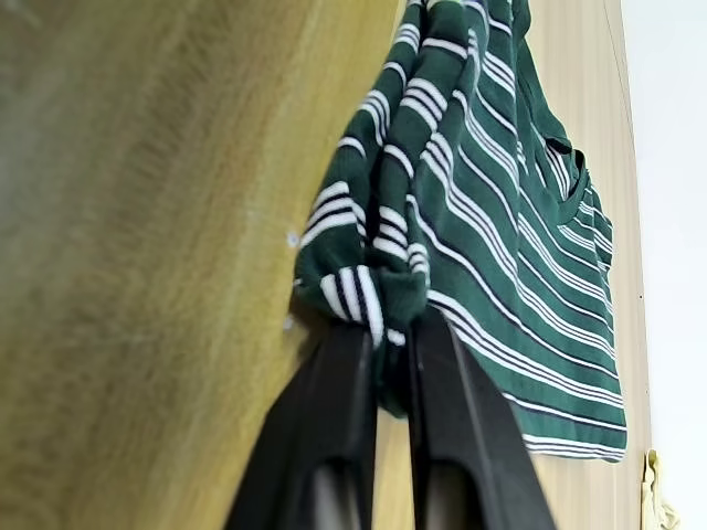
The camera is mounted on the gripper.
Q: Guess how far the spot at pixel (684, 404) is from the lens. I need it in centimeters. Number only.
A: 55.4
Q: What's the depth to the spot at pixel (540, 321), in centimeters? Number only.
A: 20.4
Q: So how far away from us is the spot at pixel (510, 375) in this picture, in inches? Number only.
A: 6.5
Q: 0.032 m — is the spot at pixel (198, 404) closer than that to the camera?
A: No.
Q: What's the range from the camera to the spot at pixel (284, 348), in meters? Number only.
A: 0.081
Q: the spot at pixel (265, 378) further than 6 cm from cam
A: Yes.
